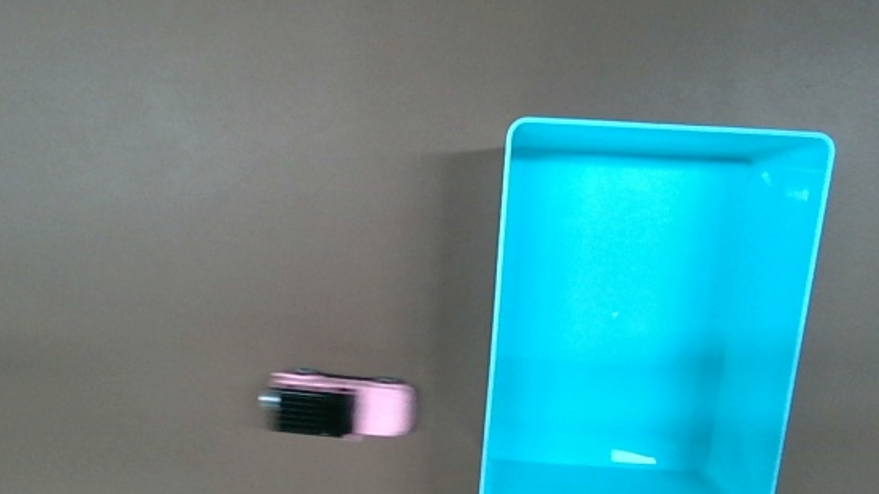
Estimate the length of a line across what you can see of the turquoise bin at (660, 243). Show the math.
Physical span ≈ 25.1 cm
Edges: (494, 313), (801, 336)
Span in the image = √((801 - 494)² + (336 - 313)²) = 308 px
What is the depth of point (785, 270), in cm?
49.2
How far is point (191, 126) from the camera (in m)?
0.56
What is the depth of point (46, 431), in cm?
62.4
